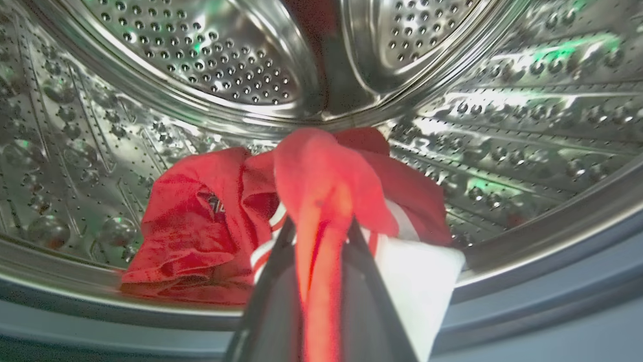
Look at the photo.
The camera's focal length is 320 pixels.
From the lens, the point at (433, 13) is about 36.5 cm away.
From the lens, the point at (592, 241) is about 14.7 cm away.
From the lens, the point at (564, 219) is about 17.1 cm away.
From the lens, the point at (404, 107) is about 42.1 cm away.
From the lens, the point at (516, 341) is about 15.1 cm away.
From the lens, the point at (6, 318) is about 12.3 cm away.
